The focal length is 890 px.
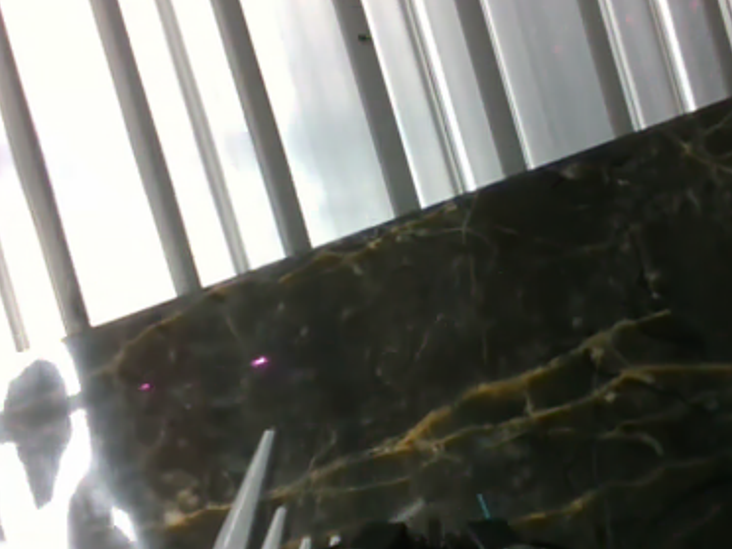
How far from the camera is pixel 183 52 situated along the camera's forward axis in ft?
1.02

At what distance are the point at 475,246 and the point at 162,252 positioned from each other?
10.7 centimetres

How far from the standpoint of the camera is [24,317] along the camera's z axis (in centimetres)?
31.6

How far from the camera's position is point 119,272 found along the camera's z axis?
12.33 inches

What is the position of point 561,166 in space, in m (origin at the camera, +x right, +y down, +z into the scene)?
(0.066, -0.037, 0.296)

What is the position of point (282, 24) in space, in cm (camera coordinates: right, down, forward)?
(-2.8, -8.5, 30.8)

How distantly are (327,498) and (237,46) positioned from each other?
157 mm

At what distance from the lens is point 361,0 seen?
0.30m

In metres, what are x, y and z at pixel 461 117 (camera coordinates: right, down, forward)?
(0.032, -0.054, 0.301)

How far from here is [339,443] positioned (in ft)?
0.99

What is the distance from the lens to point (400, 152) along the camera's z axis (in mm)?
303

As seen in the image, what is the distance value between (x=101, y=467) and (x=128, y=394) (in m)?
0.03

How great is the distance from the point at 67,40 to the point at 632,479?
0.24 m

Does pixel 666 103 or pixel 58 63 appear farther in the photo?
pixel 58 63

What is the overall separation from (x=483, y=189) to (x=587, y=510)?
0.11 m

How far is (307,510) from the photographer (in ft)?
1.00

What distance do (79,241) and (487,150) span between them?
142 millimetres

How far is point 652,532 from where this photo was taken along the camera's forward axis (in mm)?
291

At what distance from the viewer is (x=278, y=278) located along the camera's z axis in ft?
1.00

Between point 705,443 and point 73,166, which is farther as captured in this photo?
point 73,166
